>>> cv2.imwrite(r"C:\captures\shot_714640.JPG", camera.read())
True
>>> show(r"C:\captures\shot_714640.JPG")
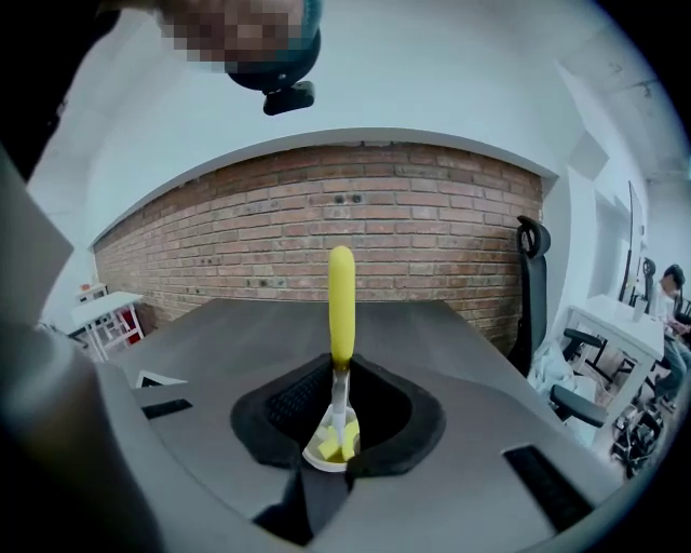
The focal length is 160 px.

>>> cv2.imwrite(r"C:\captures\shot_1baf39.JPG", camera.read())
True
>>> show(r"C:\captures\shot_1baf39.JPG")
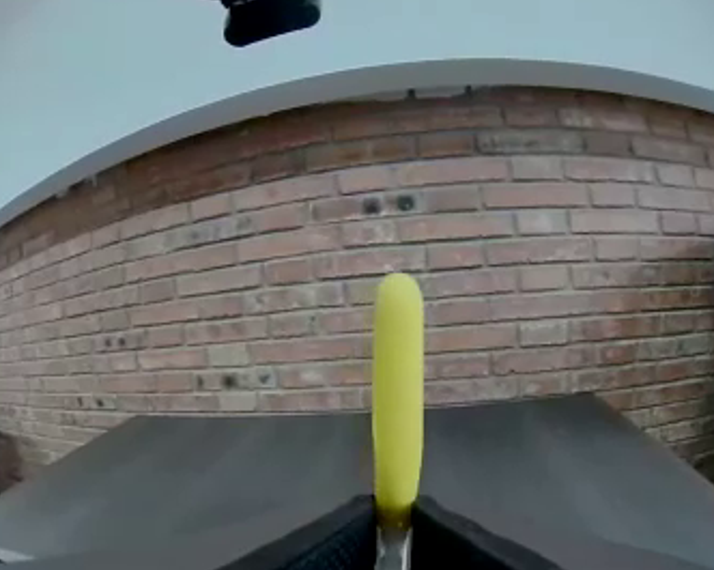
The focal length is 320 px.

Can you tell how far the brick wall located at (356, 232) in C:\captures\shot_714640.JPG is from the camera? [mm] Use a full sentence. The brick wall located at (356, 232) in C:\captures\shot_714640.JPG has a depth from the camera of 662 millimeters.
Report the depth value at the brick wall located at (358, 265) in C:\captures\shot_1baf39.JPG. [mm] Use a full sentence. In camera coordinates, the brick wall located at (358, 265) in C:\captures\shot_1baf39.JPG has a depth of 694 millimeters.
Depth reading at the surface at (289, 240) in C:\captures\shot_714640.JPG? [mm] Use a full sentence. The depth of the surface at (289, 240) in C:\captures\shot_714640.JPG is 691 millimeters.
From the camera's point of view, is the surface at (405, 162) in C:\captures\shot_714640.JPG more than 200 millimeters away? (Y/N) Y.
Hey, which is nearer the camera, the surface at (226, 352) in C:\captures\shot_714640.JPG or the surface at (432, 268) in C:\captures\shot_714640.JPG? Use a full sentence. Between the surface at (226, 352) in C:\captures\shot_714640.JPG and the surface at (432, 268) in C:\captures\shot_714640.JPG, the lens is nearest to the surface at (226, 352) in C:\captures\shot_714640.JPG.
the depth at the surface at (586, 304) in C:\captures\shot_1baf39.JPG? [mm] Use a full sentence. As far as I can tell, the surface at (586, 304) in C:\captures\shot_1baf39.JPG is 603 millimeters from the camera.
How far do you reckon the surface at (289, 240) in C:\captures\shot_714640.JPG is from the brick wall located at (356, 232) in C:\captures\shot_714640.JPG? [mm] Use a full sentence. A straight line from the surface at (289, 240) in C:\captures\shot_714640.JPG to the brick wall located at (356, 232) in C:\captures\shot_714640.JPG would be 294 millimeters long.
